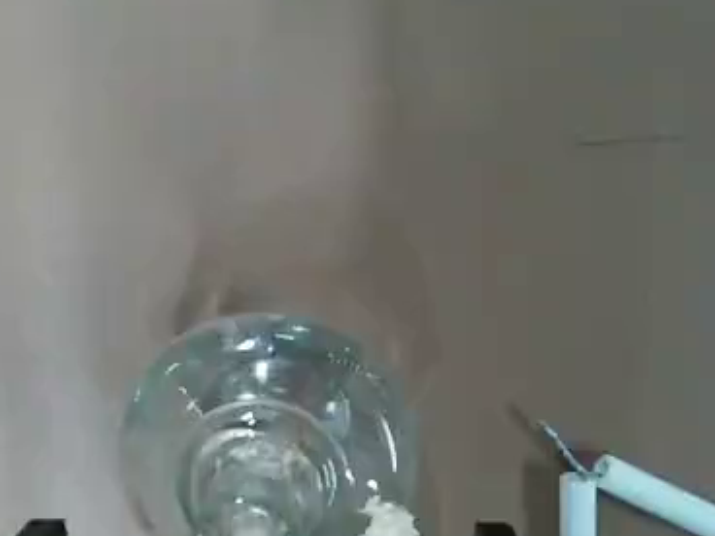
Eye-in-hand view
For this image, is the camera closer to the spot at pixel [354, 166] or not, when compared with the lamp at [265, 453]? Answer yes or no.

no

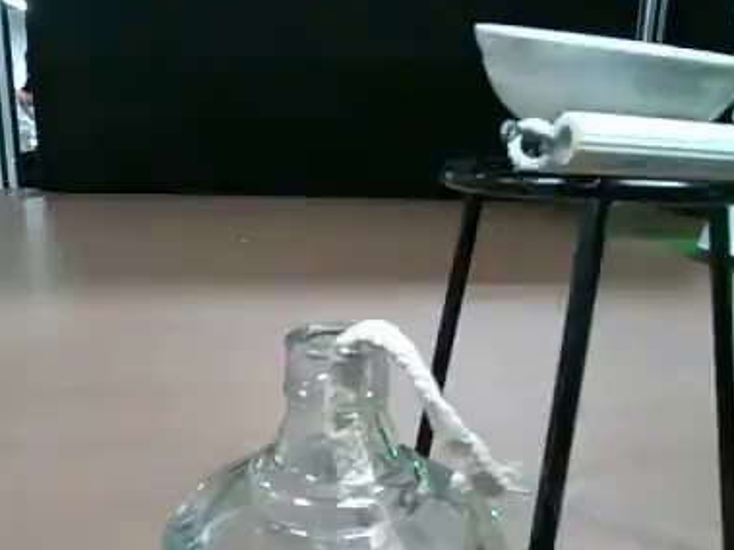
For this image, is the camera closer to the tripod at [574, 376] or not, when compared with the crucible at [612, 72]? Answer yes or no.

no

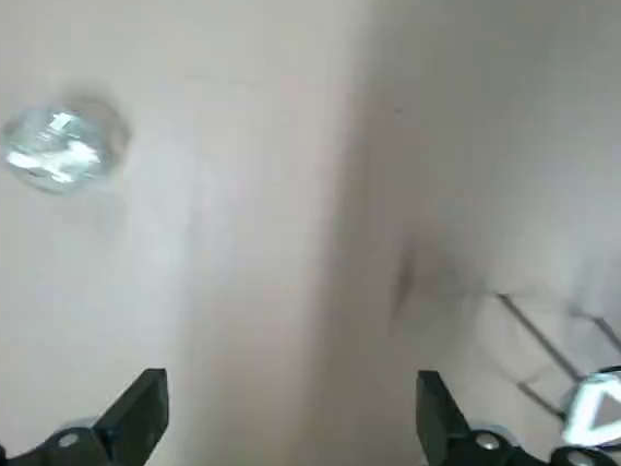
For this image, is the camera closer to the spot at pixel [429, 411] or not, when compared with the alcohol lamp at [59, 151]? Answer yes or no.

yes

